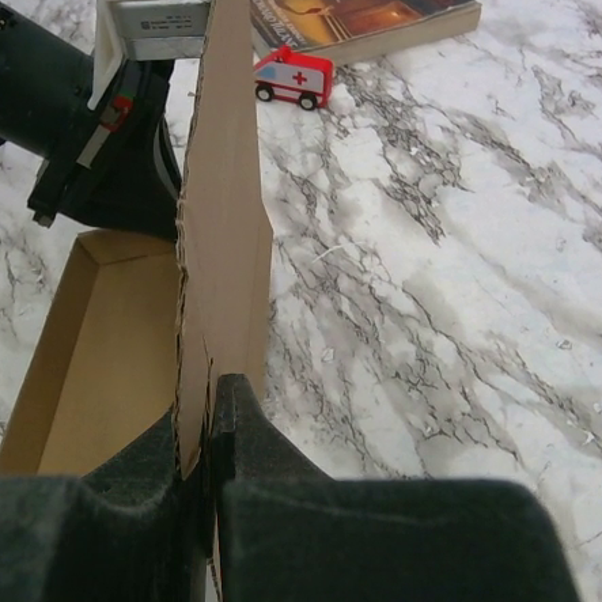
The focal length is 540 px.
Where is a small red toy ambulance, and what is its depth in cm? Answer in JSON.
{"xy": [295, 76], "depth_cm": 43.1}
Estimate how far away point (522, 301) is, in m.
0.344
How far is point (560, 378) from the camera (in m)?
0.316
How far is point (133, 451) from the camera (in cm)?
9.0
